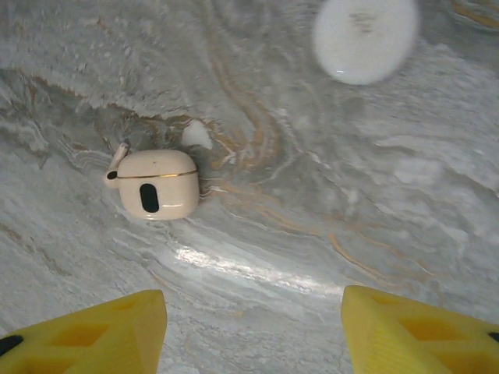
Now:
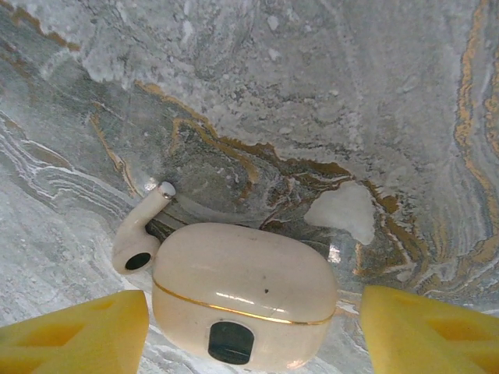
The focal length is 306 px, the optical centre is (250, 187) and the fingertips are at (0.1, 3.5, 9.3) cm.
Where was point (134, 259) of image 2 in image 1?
[110, 174]
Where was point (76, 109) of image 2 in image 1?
[88, 121]
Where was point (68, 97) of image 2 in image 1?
[85, 117]
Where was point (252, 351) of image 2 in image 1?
[158, 199]
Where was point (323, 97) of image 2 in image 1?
[171, 89]
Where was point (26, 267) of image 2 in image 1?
[72, 213]
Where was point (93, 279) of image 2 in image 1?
[103, 210]
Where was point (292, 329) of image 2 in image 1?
[170, 179]
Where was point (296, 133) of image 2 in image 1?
[166, 106]
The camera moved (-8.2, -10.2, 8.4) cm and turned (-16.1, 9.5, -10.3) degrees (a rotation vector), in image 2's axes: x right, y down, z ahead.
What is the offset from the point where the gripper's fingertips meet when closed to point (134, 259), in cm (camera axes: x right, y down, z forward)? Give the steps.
Same point in image 1: (110, 174)
Lens distortion: small
With the camera's turn undone = (110, 174) rotated by (16.1, -9.5, 10.3) degrees = (44, 43)
Parallax in y = 43 − 259 = -216 px
Pixels from centre = 43 − 187 = -144 px
Depth = (focal length × move down − pixels from centre × move ahead) ÷ parallax = (306 × (-10.2) − (-144) × 8.4) ÷ (-216) = (-3121.2 − (-1209.6)) ÷ (-216) = -1911.6 ÷ (-216) = 8.8 cm
Right of the camera = (x − centre x) × depth ÷ focal length = (134 − 250) × 8.8 ÷ 306 = -3.3 cm
Down from the camera = (y − centre y) × depth ÷ focal length = (259 − 187) × 8.8 ÷ 306 = 2.1 cm
From the fingertips = (right, down, depth) − fingertips = (-3.3, 2.1, 8.8) − (0.1, 3.5, 9.3) = (-3.4, -1.4, -0.5) cm
If I closed now, would that point be between the fingertips? maybe
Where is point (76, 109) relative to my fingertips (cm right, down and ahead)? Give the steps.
Same point in image 1: (88, 121)
Lens distortion: small
With the camera's turn undone = (88, 121) rotated by (16.1, -9.5, 10.3) degrees = (15, -35)
Parallax in y = -35 − 109 = -144 px
Pixels from centre = -35 − 187 = -222 px
Depth = (focal length × move down − pixels from centre × move ahead) ÷ parallax = (306 × (-10.2) − (-222) × 8.4) ÷ (-144) = (-3121.2 − (-1864.8)) ÷ (-144) = -1256.4 ÷ (-144) = 8.7 cm
Right of the camera = (x − centre x) × depth ÷ focal length = (76 − 250) × 8.7 ÷ 306 = -4.9 cm
Down from the camera = (y − centre y) × depth ÷ focal length = (109 − 187) × 8.7 ÷ 306 = -2.2 cm
From the fingertips = (right, down, depth) − fingertips = (-4.9, -2.2, 8.7) − (0.1, 3.5, 9.3) = (-5.0, -5.7, -0.6) cm
If I closed now, would that point be between the fingertips? no
